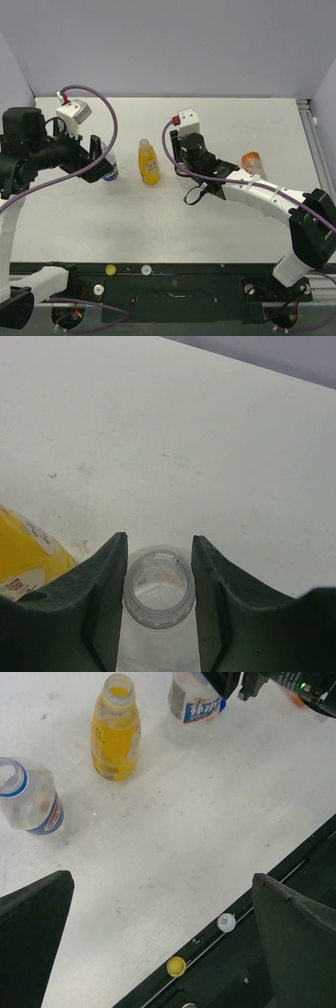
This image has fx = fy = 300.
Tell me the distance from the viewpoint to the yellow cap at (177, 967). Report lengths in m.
approx. 0.478 m

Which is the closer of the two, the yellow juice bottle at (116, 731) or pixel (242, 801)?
the yellow juice bottle at (116, 731)

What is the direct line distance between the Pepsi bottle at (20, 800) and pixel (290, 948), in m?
approx. 0.236 m

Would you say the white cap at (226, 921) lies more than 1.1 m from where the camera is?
no

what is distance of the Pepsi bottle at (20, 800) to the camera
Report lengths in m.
approx. 0.254 m

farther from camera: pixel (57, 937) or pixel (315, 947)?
pixel (57, 937)

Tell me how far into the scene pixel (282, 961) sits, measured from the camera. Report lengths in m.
approx. 0.109 m

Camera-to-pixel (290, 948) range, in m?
approx. 0.101 m

